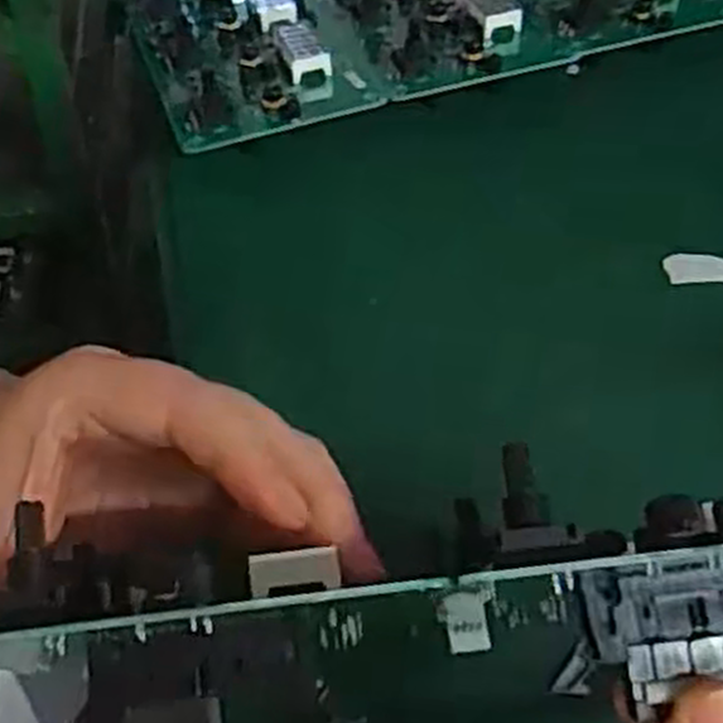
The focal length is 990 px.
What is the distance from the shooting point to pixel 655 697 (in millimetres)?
209

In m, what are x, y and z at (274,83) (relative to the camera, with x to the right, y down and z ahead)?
(-0.043, -0.136, 0.477)

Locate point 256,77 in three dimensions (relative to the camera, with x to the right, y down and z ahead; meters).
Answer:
(-0.052, -0.139, 0.479)

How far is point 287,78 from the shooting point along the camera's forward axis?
0.48 meters

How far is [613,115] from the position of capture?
0.57 meters

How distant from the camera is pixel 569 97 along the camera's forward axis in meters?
0.58

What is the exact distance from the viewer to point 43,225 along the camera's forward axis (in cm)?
63.6

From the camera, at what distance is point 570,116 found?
0.57 m

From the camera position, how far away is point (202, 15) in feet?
1.73

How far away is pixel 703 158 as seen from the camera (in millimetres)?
554

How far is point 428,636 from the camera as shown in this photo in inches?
13.15
